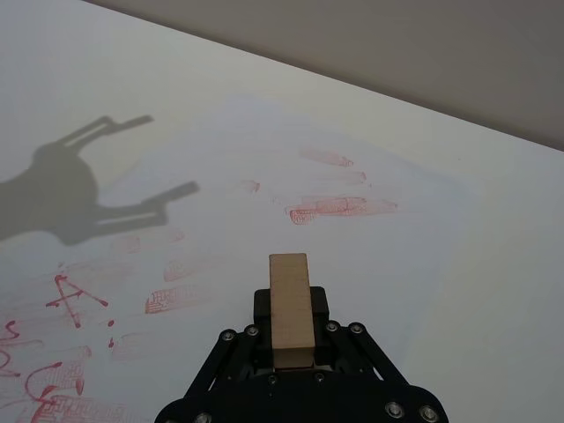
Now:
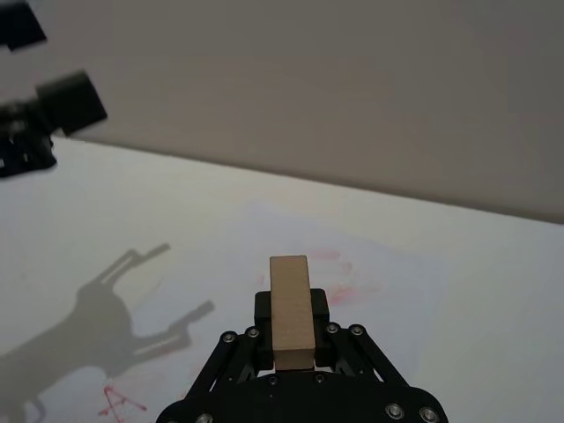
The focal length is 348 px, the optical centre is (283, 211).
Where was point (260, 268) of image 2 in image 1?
[256, 154]
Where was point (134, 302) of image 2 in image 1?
[103, 171]
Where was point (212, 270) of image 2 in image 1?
[200, 149]
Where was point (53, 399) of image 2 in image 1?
out of view
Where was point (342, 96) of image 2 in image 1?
out of view
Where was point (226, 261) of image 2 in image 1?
[218, 142]
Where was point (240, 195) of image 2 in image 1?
[240, 77]
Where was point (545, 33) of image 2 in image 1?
out of view
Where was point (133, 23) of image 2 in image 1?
out of view
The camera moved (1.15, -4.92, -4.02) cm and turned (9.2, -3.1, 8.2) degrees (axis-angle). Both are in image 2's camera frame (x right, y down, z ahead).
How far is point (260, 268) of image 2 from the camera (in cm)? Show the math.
Match in image 1: (256, 154)
Lens distortion: small
With the camera's turn undone = (256, 154) rotated by (-9.2, 3.1, -8.2) degrees = (271, 213)
Disparity in y = 213 − 268 = -55 px
Pixels from centre = 213 − 211 = 2 px
Depth = (focal length × move down − pixels from centre × move ahead) ÷ disparity = (348 × (-4.92) − 2 × (-4.02)) ÷ (-55) = (-1712.16 − (-8.04)) ÷ (-55) = -1704.12 ÷ (-55) = 31.0 cm
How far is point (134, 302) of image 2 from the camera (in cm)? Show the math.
Match in image 1: (103, 171)
Lens distortion: small
With the camera's turn undone = (103, 171) rotated by (-9.2, 3.1, -8.2) degrees = (126, 251)
Disparity in y = 251 − 302 = -51 px
Pixels from centre = 251 − 211 = 40 px
Depth = (focal length × move down − pixels from centre × move ahead) ÷ disparity = (348 × (-4.92) − 40 × (-4.02)) ÷ (-51) = (-1712.16 − (-160.8)) ÷ (-51) = -1551.36 ÷ (-51) = 30.4 cm
